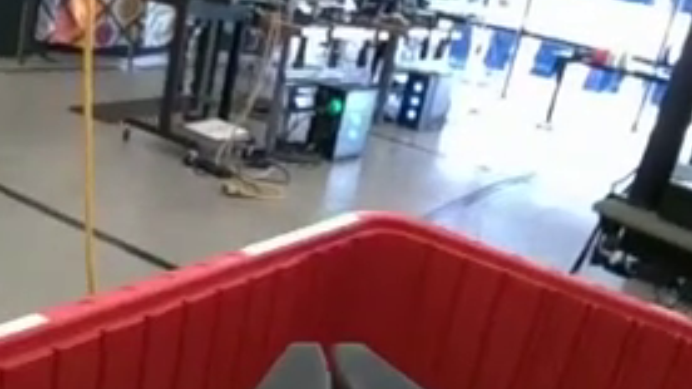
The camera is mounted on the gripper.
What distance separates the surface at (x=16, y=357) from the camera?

Around 33.8cm

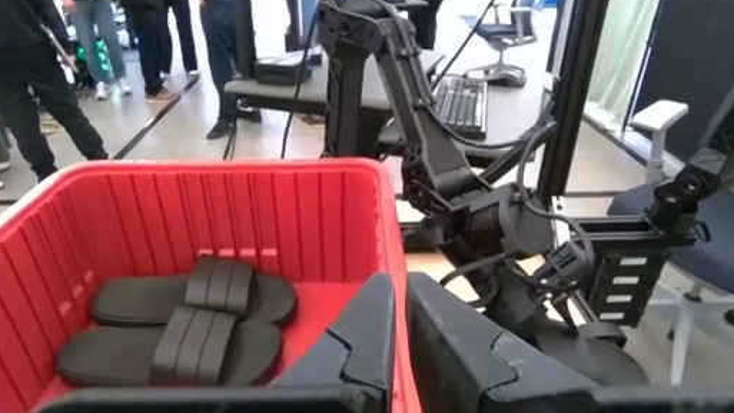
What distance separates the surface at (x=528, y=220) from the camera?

Around 51.6cm

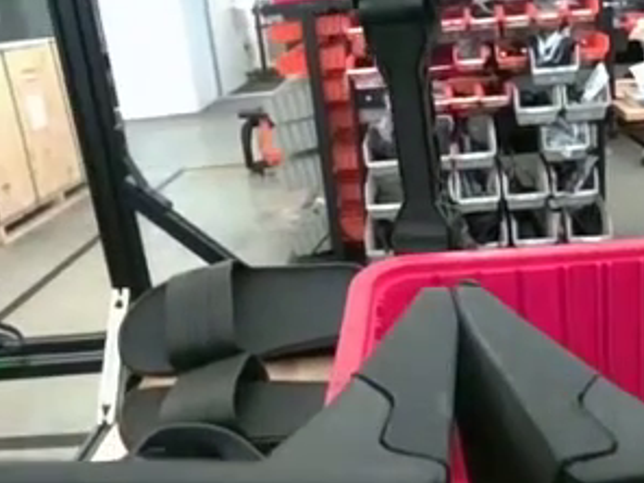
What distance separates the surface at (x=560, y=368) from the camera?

Around 7.4cm

